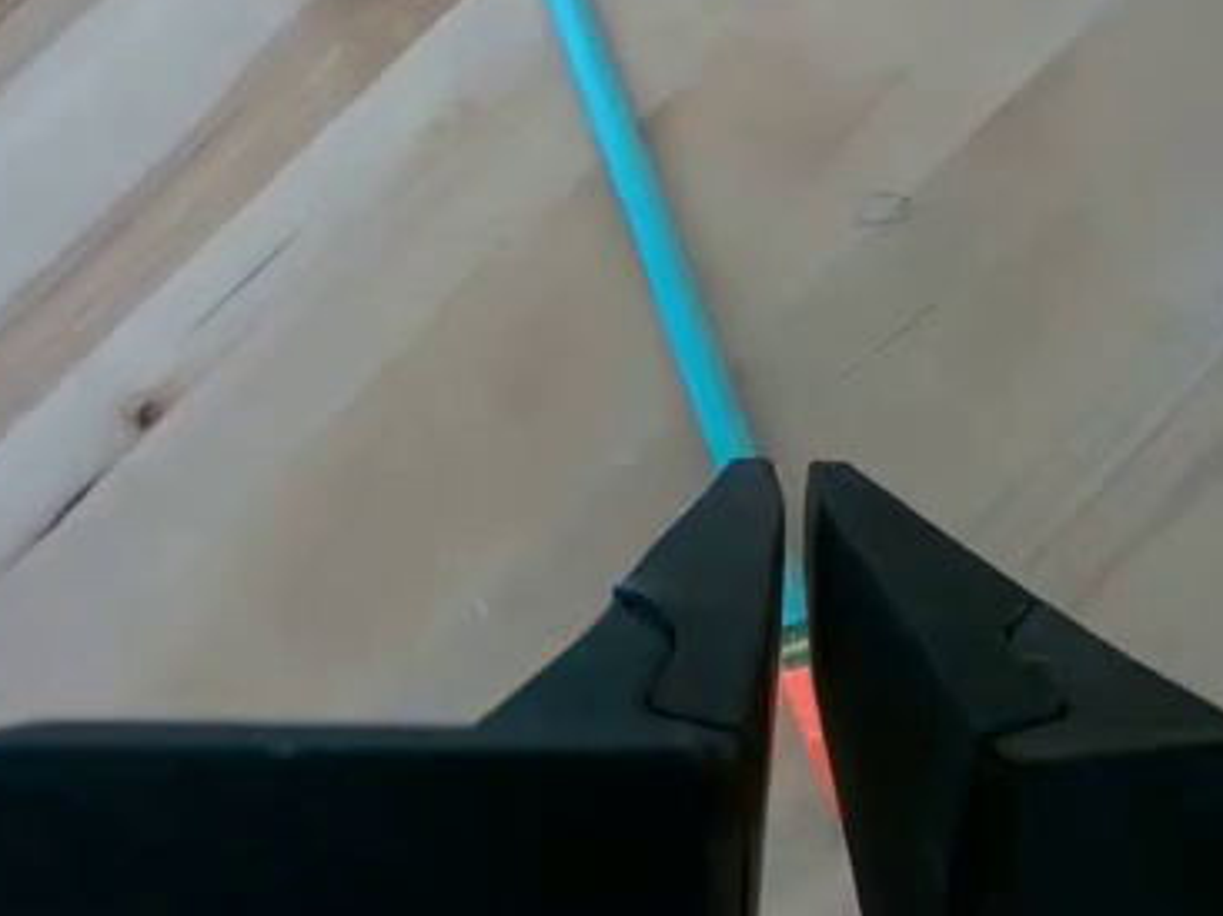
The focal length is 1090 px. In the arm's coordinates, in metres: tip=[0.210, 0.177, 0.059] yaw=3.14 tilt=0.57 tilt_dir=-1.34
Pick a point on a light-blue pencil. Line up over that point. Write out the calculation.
Light-blue pencil: pixel (606, 115)
Spot straight below the gripper: (835, 528)
Error right in the picture ≈ -0.037 m
Error up in the picture ≈ 0.071 m
Picture right, in the arm's axes = (cos(yaw), sin(yaw)) = (cos(3.14), sin(3.14)) = (-1.000, 0.002)
Picture up, in the arm's axes = (-sin(yaw), cos(yaw)) = (-0.002, -1.000)
Move = error right * picture right + error up * picture up = -0.037 * (-1.000, 0.002) + 0.071 * (-0.002, -1.000) = (0.037, -0.071) m
New position = tip + move = (0.210, 0.177) + (0.037, -0.071) = (0.247, 0.106) m
Length of the move = sqrt(0.037^2 + (-0.071)^2) = 0.080 m
Lined up to begin with (within 0.02 m)? 0.080 >= 0.02, so no
